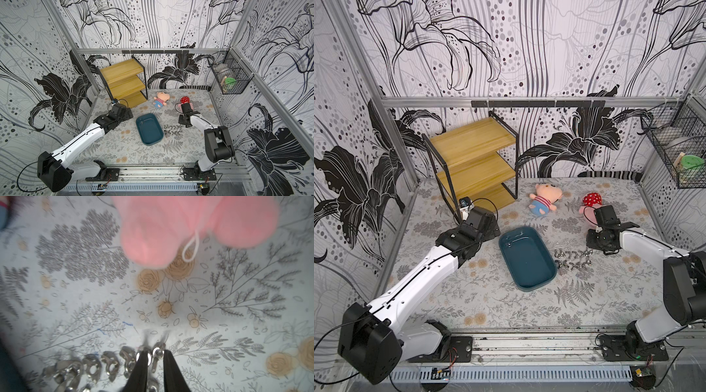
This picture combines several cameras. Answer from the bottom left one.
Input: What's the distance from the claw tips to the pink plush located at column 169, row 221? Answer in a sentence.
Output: From the end effector fingertips to the pink plush located at column 169, row 221 it is 9.4 cm.
